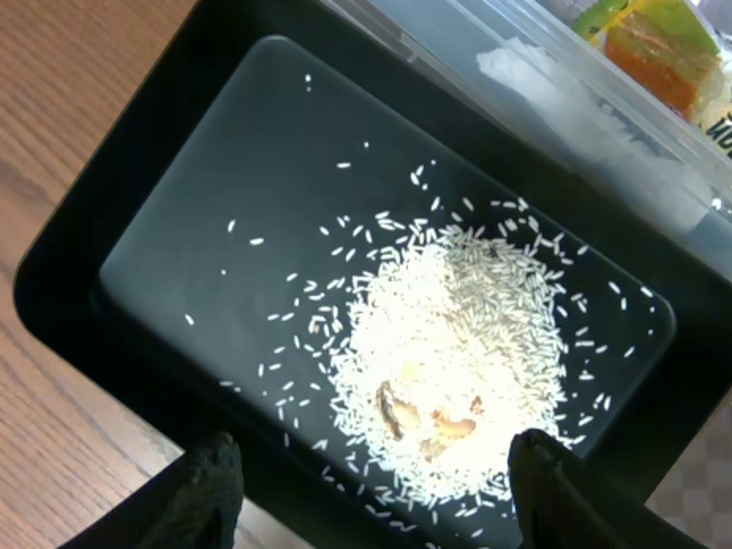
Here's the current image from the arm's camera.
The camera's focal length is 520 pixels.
the spot at pixel (294,394) depth ... 25 cm
depth to the spot at pixel (117,165) ... 23 cm
the spot at pixel (97,511) depth (from camera) ... 26 cm
the spot at pixel (381,83) distance to camera ... 24 cm
the spot at pixel (41,526) camera depth ... 26 cm
the spot at pixel (389,514) depth value ... 25 cm
distance from camera to the spot at pixel (429,309) ... 24 cm
true distance the spot at pixel (97,511) to the spot at pixel (389,514) ... 15 cm
